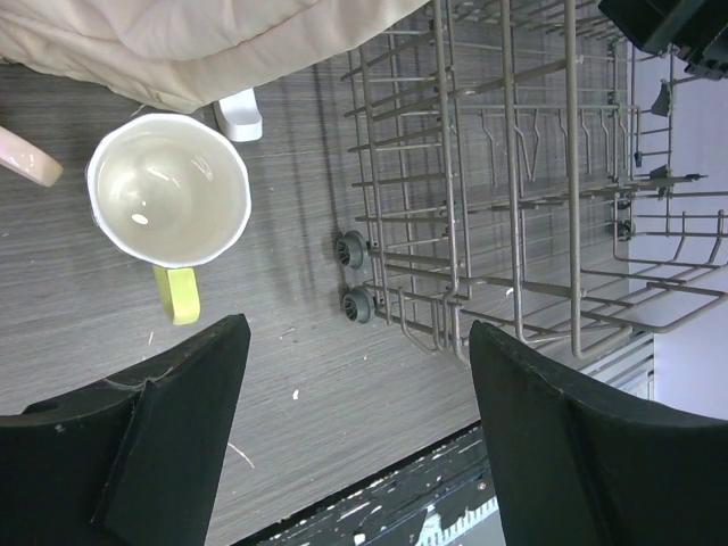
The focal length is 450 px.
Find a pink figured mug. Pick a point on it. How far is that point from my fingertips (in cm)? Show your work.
Where the fingertips would meet: pixel (357, 325), depth ≈ 14.9 cm
Pink figured mug: pixel (21, 156), depth ≈ 22.7 cm
Ahead = object depth - fingertip depth = 22.7 - 14.9 = 7.8 cm
Right of the fingertips ≈ -17.5 cm
Down from the fingertips ≈ -7.8 cm
Total distance = √(ahead² + right² + down²) = √(7.8² + (-17.5)² + (-7.8)²) = 20.7 cm
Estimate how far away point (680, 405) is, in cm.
76.7
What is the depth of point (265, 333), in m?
0.39
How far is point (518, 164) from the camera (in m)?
0.55
